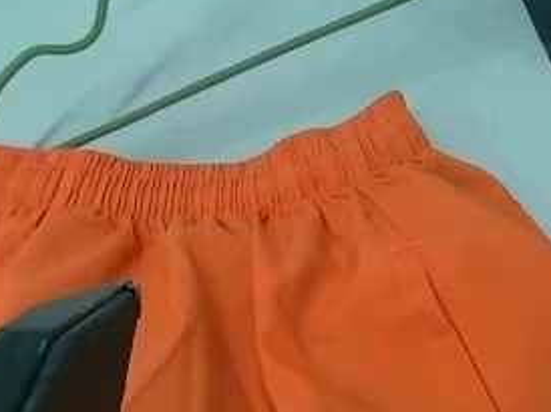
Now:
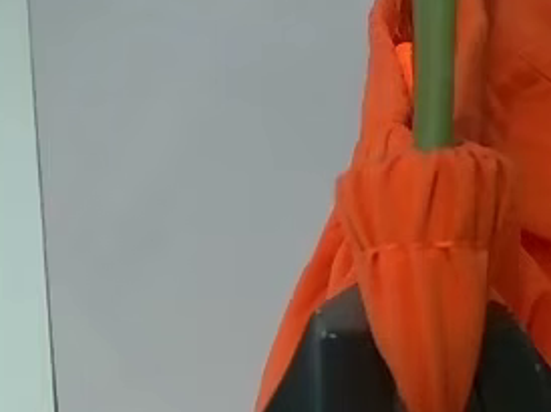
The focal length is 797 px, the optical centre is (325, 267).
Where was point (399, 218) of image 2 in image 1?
moved
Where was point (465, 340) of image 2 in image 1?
moved
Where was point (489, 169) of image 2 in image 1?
moved
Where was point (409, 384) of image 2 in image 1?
moved
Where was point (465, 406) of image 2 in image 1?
on the gripper
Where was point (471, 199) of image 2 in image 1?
moved
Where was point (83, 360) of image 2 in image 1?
out of view
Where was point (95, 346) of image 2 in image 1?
out of view
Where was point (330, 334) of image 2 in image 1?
on the gripper
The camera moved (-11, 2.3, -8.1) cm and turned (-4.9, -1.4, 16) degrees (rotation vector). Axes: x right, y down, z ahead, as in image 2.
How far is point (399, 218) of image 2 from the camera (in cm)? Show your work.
Match in image 1: it moved, so can't triangulate
Estimated depth ≈ 7.0 cm
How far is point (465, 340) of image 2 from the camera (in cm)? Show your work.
Match in image 1: it moved, so can't triangulate
Estimated depth ≈ 6.8 cm
